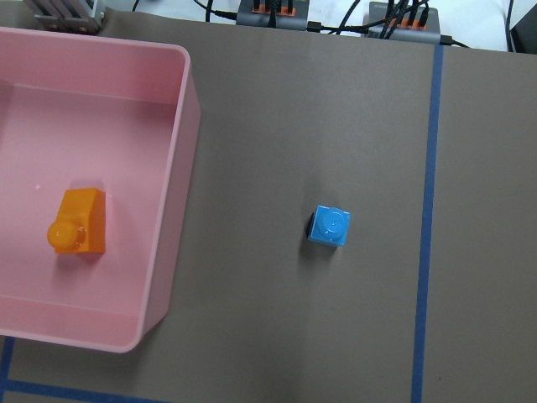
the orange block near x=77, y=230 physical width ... 0.048 m.
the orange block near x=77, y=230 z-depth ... 0.342 m.
